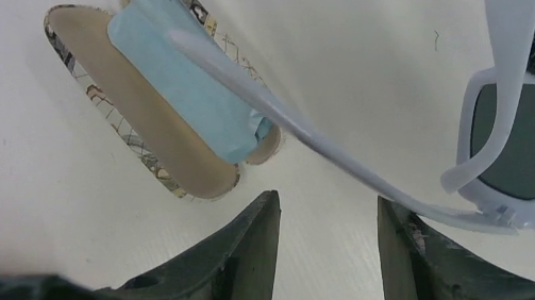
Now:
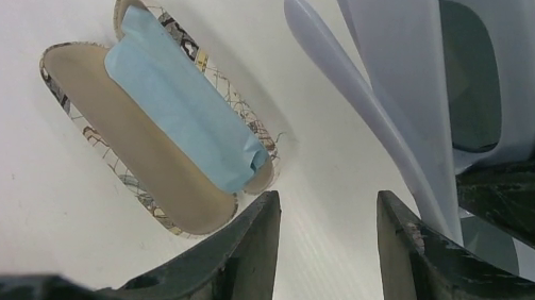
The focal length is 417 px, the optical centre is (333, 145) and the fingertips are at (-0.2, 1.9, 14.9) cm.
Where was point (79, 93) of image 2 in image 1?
[82, 53]
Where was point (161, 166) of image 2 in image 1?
[163, 132]
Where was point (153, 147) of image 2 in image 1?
[155, 113]
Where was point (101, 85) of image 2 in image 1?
[104, 49]
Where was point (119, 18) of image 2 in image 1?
out of view
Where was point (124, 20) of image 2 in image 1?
out of view
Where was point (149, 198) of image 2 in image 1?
[153, 159]
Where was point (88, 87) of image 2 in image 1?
[92, 49]
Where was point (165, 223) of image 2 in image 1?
[169, 185]
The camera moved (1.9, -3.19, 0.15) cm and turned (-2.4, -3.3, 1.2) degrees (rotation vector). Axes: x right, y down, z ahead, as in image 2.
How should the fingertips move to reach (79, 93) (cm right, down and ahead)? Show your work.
Same point in image 1: (82, 53)
Lens distortion: small
Corrected for the turn = (82, 53) rotated by (2.4, 3.3, -1.2) degrees = (109, 43)
Parallax in y = 43 - 93 = -50 px
Pixels from centre = 43 - 145 = -102 px
Depth = (focal length * move down - pixels from centre * move ahead) / parallax = (417 * (-3.19) - (-102) * 0.15) / (-50) = (-1330.23 - (-15.3)) / (-50) = -1314.93 / (-50) = 26.3 cm
Right of the camera ≈ -16.3 cm
Down from the camera ≈ -3.4 cm
From the fingertips = (right, down, depth) - fingertips = (-16.3, -3.4, 26.3) - (-0.2, 1.9, 14.9) = (-16.1, -5.3, 11.4) cm
Between the fingers? no
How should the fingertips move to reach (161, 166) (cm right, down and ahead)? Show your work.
Same point in image 1: (163, 132)
Lens distortion: small
Corrected for the turn = (163, 132) rotated by (2.4, 3.3, -1.2) degrees = (190, 118)
Parallax in y = 118 - 166 = -48 px
Pixels from centre = 118 - 145 = -27 px
Depth = (focal length * move down - pixels from centre * move ahead) / parallax = (417 * (-3.19) - (-27) * 0.15) / (-48) = (-1330.23 - (-4.05)) / (-48) = -1326.18 / (-48) = 27.6 cm
Right of the camera = (x - centre x) * depth / focal length = (161 - 333) * 27.6 / 417 = -11.4 cm
Down from the camera = (y - centre y) * depth / focal length = (166 - 145) * 27.6 / 417 = 1.4 cm
From the fingertips = (right, down, depth) - fingertips = (-11.4, 1.4, 27.6) - (-0.2, 1.9, 14.9) = (-11.2, -0.5, 12.7) cm
Between the fingers? no
